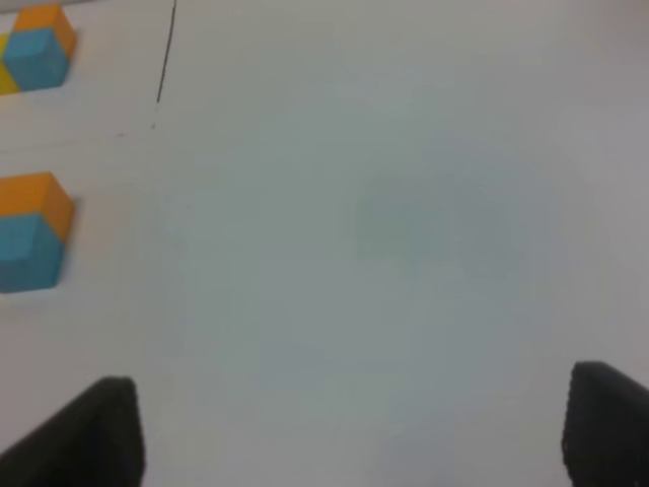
forward gap from the jaw tips along the gripper's axis to the blue cube located at <25, 253>: 284 mm
the blue cube located at <25, 253> side-to-side offset relative to the gripper: 203 mm left
